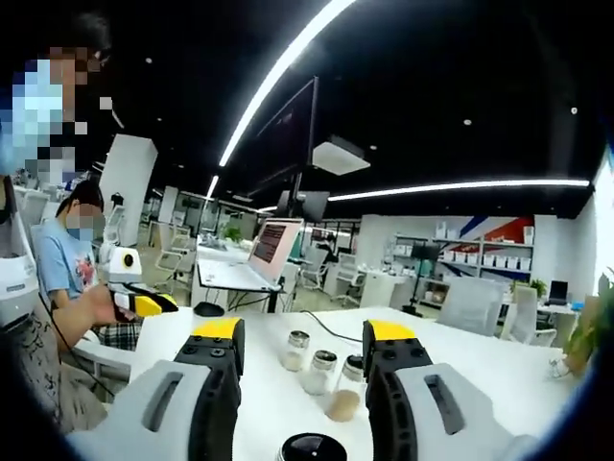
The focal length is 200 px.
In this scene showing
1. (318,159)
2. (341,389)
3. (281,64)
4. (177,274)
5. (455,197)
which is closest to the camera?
(341,389)

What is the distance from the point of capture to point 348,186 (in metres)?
4.768

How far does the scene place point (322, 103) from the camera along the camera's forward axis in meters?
2.294

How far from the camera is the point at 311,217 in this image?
203.2cm

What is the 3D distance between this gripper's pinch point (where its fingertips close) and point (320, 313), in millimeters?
765

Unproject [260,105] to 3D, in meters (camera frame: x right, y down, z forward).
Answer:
(-0.542, -1.523, 2.104)

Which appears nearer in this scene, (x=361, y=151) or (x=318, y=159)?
(x=361, y=151)

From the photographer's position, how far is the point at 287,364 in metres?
0.373

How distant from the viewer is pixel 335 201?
5379 mm

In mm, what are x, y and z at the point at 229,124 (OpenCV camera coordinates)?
(-1285, -1801, 2968)

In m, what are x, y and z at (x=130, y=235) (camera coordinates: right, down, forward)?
(-4.133, 0.150, 3.494)

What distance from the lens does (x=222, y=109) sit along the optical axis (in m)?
2.548

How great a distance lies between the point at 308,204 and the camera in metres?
2.078

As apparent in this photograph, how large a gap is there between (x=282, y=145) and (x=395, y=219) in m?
5.325

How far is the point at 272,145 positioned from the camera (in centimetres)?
79.6

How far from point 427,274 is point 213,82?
4732 millimetres

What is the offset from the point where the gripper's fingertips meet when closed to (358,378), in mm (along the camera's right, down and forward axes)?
(67, 162, 100)

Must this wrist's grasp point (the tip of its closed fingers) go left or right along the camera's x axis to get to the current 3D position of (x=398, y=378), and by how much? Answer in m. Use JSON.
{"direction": "right", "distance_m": 0.021}

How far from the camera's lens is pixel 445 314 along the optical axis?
1069mm

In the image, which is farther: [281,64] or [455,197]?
[455,197]

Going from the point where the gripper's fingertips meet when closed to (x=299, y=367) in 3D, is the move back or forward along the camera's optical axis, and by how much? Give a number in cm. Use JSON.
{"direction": "forward", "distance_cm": 24.5}

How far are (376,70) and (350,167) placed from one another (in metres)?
1.950

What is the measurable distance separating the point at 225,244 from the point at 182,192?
329.9cm

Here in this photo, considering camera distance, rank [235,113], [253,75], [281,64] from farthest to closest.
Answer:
[235,113], [253,75], [281,64]

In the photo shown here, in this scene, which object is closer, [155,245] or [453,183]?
[453,183]

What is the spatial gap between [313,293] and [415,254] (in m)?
2.276

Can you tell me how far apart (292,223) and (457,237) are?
511.6cm
